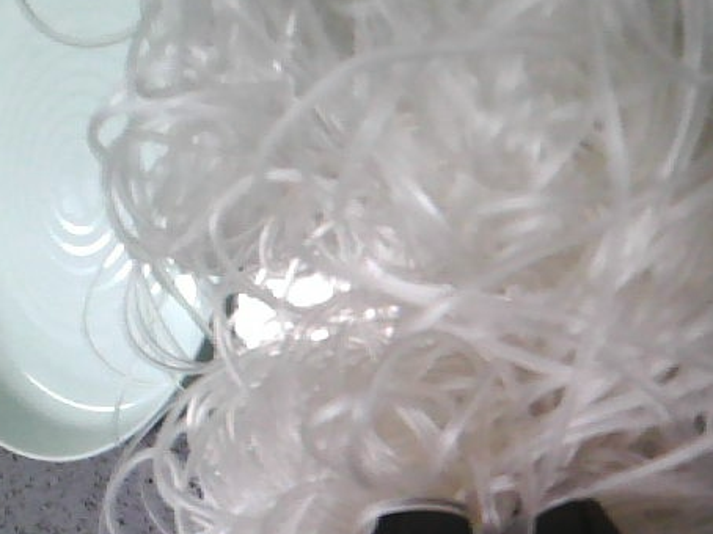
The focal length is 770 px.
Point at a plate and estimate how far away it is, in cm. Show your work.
Pixel: (63, 387)
Opposite edges: (76, 47), (76, 457)
Span in pixels = 457 - 47 = 410 px
Real span: about 13.8 cm
Depth = focal length * real span / span in pixels = 770 * 13.8 / 410 = 25.9 cm
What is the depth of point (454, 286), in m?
0.113
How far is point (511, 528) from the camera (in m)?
0.098
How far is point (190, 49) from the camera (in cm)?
14.8
